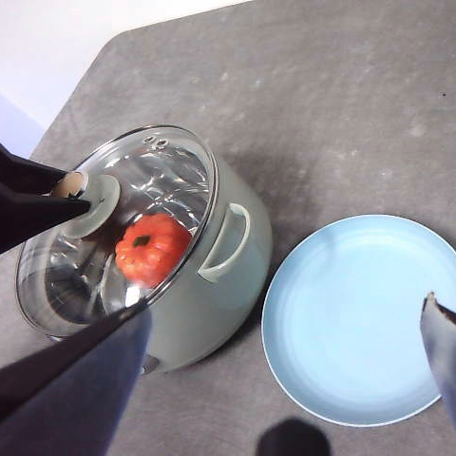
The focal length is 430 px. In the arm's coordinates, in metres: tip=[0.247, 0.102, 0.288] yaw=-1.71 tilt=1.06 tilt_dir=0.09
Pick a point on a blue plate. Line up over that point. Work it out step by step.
Blue plate: pixel (343, 341)
Spot straight below the gripper: below the picture
Gap right in the picture ≈ -0.048 m
Gap up in the picture ≈ 0.098 m
Picture right, in the arm's axes = (cos(yaw), sin(yaw)) = (cos(-1.71), sin(-1.71)) = (-0.139, -0.990)
Picture up, in the arm's axes = (-sin(yaw), cos(yaw)) = (0.990, -0.139)
Move = gap right × picture right + gap up × picture up = -0.048 × (-0.139, -0.990) + 0.098 × (0.990, -0.139) = (0.104, 0.034) m
Goal = tip + move = (0.247, 0.102) + (0.104, 0.034) = (0.351, 0.136) m
Length of the move = √(0.104² + 0.034²) = 0.109 m
Already lined up (within 0.02 m)? 0.109 ≥ 0.02, so no
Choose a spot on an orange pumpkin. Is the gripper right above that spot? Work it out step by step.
Orange pumpkin: pixel (153, 244)
Spot straight below the gripper: below the picture
Gap right in the picture ≈ -0.211 m
Gap up in the picture ≈ 0.185 m
Picture right, in the arm's axes = (cos(yaw), sin(yaw)) = (cos(-1.71), sin(-1.71)) = (-0.139, -0.990)
Picture up, in the arm's axes = (-sin(yaw), cos(yaw)) = (0.990, -0.139)
Move = gap right × picture right + gap up × picture up = -0.211 × (-0.139, -0.990) + 0.185 × (0.990, -0.139) = (0.212, 0.183) m
Goal = tip + move = (0.247, 0.102) + (0.212, 0.183) = (0.459, 0.285) m
Length of the move = √(0.212² + 0.183²) = 0.280 m
Lined up (within 0.02 m)? 0.280 ≥ 0.02, so no
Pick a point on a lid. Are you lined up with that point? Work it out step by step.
Lid: pixel (156, 170)
Spot straight below the gripper: below the picture
Gap right in the picture ≈ -0.229 m
Gap up in the picture ≈ 0.293 m
Picture right, in the arm's axes = (cos(yaw), sin(yaw)) = (cos(-1.71), sin(-1.71)) = (-0.139, -0.990)
Picture up, in the arm's axes = (-sin(yaw), cos(yaw)) = (0.990, -0.139)
Move = gap right × picture right + gap up × picture up = -0.229 × (-0.139, -0.990) + 0.293 × (0.990, -0.139) = (0.322, 0.186) m
Goal = tip + move = (0.247, 0.102) + (0.322, 0.186) = (0.569, 0.288) m
Length of the move = √(0.322² + 0.186²) = 0.372 m
Lined up (within 0.02 m)? 0.372 ≥ 0.02, so no
